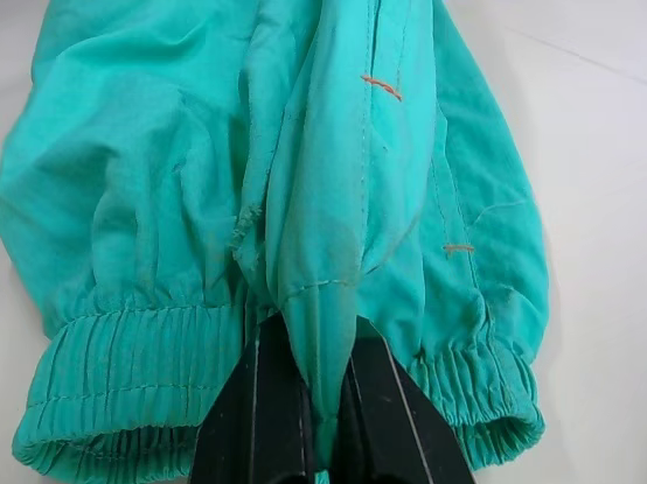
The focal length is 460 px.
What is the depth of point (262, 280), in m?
0.091
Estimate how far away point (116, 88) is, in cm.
14.7
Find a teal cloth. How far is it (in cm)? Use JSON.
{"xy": [224, 163], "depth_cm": 13.0}
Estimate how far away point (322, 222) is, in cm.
7.4
